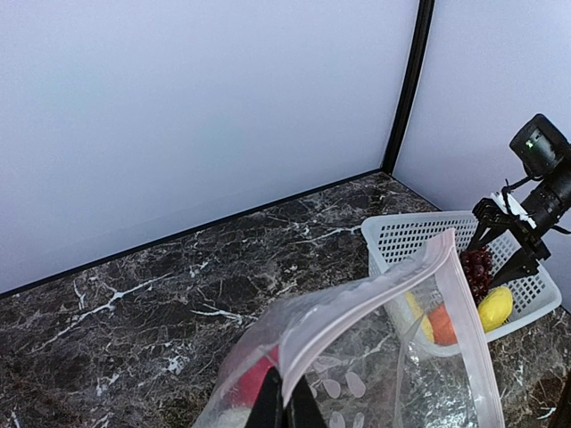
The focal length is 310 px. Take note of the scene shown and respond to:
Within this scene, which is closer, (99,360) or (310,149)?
(99,360)

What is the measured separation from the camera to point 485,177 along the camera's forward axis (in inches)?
25.68

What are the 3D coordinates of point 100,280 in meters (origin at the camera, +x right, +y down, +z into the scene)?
(-0.310, 0.114, 0.466)

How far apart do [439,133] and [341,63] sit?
0.35 meters

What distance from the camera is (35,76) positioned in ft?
0.99

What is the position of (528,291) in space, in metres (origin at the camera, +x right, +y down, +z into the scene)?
(0.475, 0.143, 0.432)

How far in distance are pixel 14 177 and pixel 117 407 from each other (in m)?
0.37

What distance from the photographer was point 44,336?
1.179 ft

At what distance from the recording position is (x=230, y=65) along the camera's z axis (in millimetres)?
477

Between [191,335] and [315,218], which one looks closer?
[191,335]

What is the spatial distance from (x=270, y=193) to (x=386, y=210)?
279mm

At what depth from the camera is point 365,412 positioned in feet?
0.73

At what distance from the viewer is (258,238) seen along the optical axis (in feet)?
1.94

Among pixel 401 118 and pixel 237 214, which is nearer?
pixel 237 214

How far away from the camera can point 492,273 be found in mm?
520

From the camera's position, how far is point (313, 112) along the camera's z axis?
63.8 centimetres

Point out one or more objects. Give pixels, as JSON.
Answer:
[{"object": "pale zipper strip", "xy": [376, 299]}]

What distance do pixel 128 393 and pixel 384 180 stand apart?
77.0 cm
